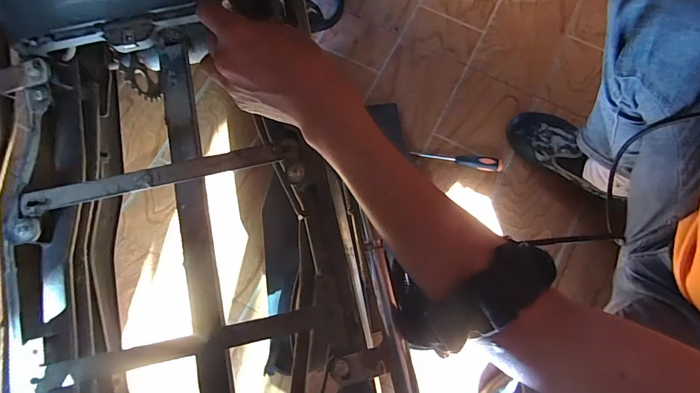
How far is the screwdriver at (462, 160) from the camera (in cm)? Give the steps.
Edges: (409, 152), (503, 167)
Actual span across the view ≈ 17.7 cm
Span in the image = √((503 - 409)² + (167 - 152)²) = 95 px
Focal length ≈ 380 px
Distance = focal length · actual span / span in the image = 380 · 17.7 / 95 = 70.8 cm
